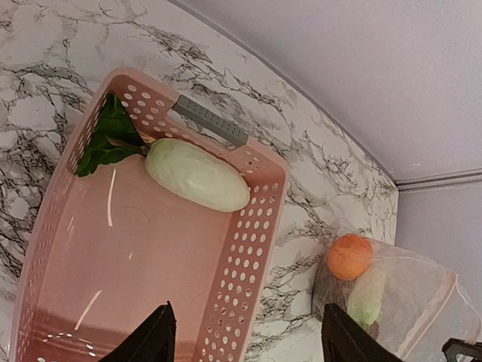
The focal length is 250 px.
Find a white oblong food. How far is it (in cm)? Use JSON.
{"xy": [181, 166], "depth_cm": 24.5}
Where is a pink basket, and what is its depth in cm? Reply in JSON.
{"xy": [119, 246], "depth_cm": 23.7}
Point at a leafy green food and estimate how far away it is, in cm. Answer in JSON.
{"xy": [116, 139], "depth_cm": 24.2}
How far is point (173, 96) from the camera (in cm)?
20.8
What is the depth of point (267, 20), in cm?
34.3
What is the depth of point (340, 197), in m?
0.486
